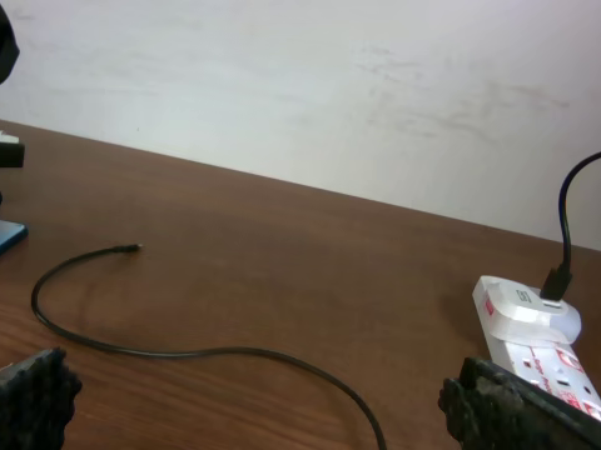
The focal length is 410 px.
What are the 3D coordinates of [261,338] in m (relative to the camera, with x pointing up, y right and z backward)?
(-0.094, -0.033, -0.338)

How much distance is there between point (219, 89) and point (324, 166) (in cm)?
19.3

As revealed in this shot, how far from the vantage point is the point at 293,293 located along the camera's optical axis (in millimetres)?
399

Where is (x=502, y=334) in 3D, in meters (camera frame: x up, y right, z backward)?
(-0.091, 0.167, -0.350)

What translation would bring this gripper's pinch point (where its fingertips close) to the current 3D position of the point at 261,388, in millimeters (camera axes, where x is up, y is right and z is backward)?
(-84, -21, -199)

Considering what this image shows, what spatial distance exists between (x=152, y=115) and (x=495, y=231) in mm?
545

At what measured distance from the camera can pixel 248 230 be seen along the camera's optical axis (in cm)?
48.7

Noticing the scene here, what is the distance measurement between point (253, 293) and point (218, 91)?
1.116ft

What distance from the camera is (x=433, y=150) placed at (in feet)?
1.92

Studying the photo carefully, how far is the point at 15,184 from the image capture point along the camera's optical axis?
48.1 cm

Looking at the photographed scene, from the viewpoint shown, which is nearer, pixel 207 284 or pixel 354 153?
pixel 207 284

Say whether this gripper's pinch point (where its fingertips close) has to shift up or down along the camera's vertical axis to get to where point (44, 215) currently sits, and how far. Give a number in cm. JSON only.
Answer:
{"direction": "up", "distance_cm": 4.5}

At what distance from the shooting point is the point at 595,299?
49.5cm

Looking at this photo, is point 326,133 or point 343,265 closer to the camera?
point 343,265

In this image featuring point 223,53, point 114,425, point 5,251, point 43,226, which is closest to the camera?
point 114,425

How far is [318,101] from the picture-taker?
0.58 m

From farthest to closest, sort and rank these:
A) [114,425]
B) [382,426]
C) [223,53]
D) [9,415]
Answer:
[223,53] → [382,426] → [114,425] → [9,415]

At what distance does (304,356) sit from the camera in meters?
0.33

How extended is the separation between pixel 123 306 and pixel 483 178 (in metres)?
0.50

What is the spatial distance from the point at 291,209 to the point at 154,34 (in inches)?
12.62

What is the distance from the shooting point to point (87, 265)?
37.4 cm

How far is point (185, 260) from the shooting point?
0.41 metres

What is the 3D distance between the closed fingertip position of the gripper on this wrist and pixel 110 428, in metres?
0.21

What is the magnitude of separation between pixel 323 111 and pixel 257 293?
30.7 cm

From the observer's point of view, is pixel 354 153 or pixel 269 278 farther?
pixel 354 153

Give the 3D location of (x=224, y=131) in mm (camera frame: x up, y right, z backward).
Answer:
(143, -117, -616)

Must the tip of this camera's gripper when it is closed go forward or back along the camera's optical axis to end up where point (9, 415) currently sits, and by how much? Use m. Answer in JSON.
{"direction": "back", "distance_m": 0.026}
